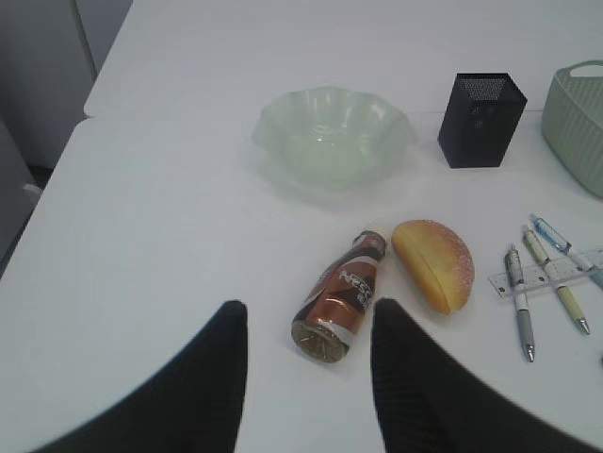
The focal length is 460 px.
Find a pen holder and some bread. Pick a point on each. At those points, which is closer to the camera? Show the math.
Pen holder: at (486, 104), depth ≈ 58.8 cm
Bread: at (434, 255), depth ≈ 46.8 cm
Depths: 46.8 < 58.8
Closer: bread
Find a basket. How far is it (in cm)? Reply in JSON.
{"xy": [572, 115], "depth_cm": 63.0}
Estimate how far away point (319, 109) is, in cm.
70.8
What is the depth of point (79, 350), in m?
0.448
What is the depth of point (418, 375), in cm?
8.3
